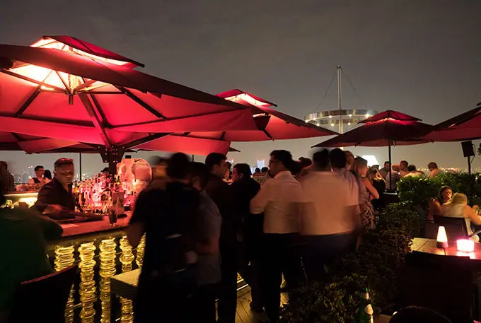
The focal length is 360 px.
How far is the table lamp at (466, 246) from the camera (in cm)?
403.1
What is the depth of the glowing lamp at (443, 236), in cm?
421.9
